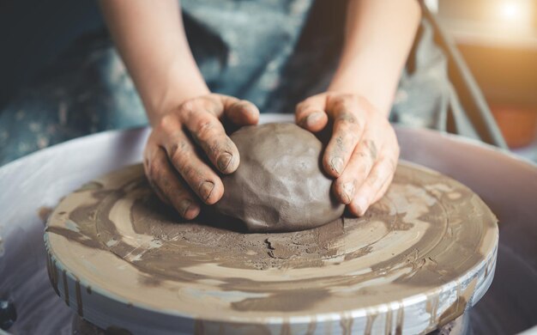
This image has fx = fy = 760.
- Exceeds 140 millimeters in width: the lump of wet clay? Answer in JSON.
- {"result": false}
